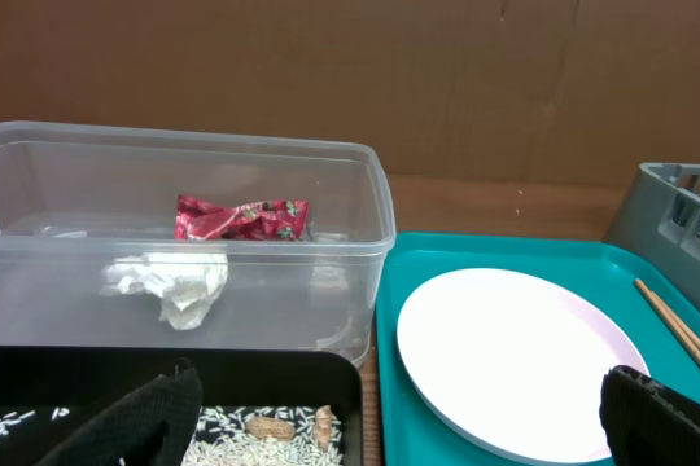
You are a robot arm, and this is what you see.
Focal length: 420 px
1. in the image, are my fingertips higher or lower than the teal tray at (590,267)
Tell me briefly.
The fingertips are lower in the image.
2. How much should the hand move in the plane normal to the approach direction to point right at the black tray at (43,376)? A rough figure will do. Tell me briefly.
You'd move 20cm to the left and 11cm down.
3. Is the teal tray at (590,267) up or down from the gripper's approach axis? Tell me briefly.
It's down.
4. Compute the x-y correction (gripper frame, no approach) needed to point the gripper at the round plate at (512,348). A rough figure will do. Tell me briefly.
You'd move 9cm to the right and 15cm down.
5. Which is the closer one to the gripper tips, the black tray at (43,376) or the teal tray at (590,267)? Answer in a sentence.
If you compare the black tray at (43,376) and the teal tray at (590,267), the one nearest the gripper jaws is the black tray.
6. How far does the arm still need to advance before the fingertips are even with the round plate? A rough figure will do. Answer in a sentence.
Only counting the approach direction, the round plate is forward of the fingertip plane by 19cm.
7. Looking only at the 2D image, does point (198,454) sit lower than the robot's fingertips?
Yes.
